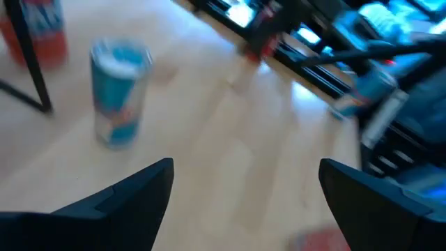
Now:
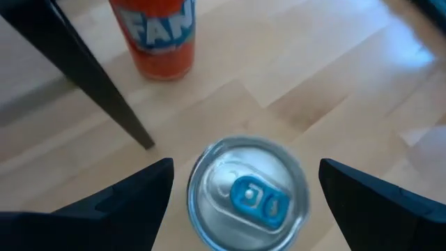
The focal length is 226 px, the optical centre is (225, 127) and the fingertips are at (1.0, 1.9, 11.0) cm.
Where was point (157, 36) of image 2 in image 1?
[38, 20]
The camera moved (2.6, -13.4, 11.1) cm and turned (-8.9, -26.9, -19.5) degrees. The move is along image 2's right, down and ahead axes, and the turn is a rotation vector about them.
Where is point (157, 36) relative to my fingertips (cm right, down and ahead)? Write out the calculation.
In image 1: (38, 20)
Lens distortion: small
Corrected for the turn = (38, 20) rotated by (8.9, 26.9, 19.5) degrees = (207, -35)
Parallax in y = -35 - 36 = -71 px
Pixels from centre = -35 - 127 = -162 px
Depth = (focal length × move down - pixels from centre × move ahead) / parallax = (226 × (-13.4) - (-162) × 11.1) / (-71) = (-3028.4 - (-1798.2)) / (-71) = -1230.2 / (-71) = 17.3 cm
Right of the camera = (x - centre x) × depth / focal length = (157 - 225) × 17.3 / 226 = -5.2 cm
Down from the camera = (y - centre y) × depth / focal length = (36 - 127) × 17.3 / 226 = -7.0 cm
From the fingertips = (right, down, depth) - fingertips = (-5.2, -7.0, 17.3) - (1.0, 1.9, 11.0) = (-6.2, -8.9, 6.3) cm
Would the fingertips close on that exact spot? no
